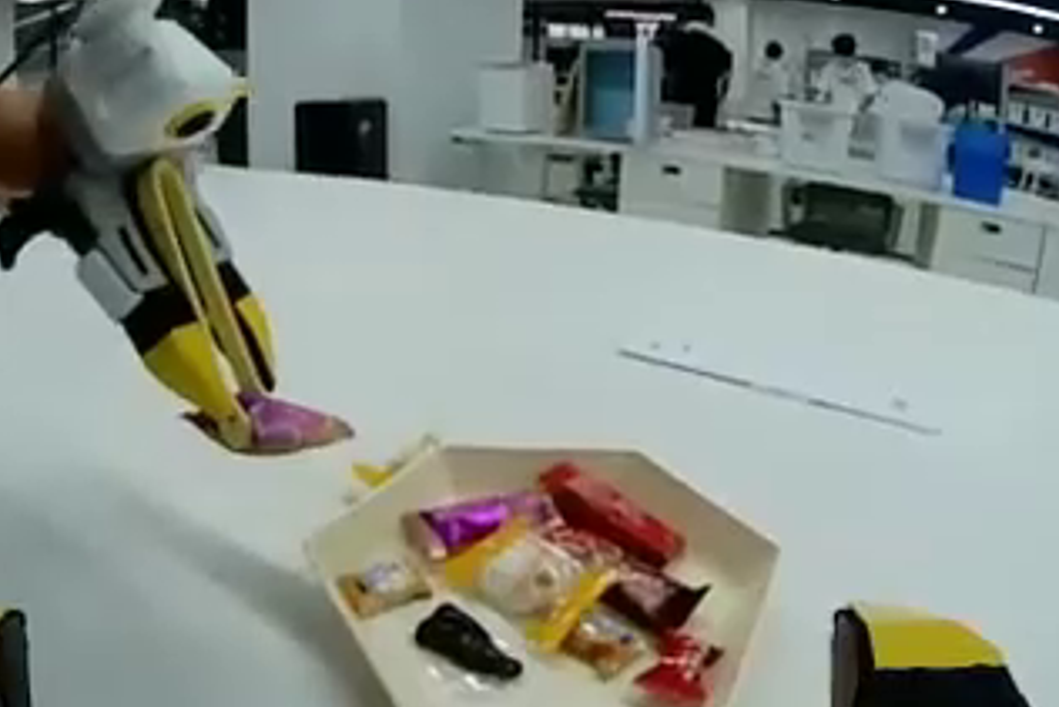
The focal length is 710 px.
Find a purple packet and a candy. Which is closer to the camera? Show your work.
Purple packet: pixel (440, 527), depth ≈ 34.6 cm
Candy: pixel (450, 628), depth ≈ 27.8 cm
Comparison: 27.8 < 34.6
Closer to the camera: candy
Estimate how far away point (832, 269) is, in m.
0.919
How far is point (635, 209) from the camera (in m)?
2.501
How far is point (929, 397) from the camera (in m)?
0.517
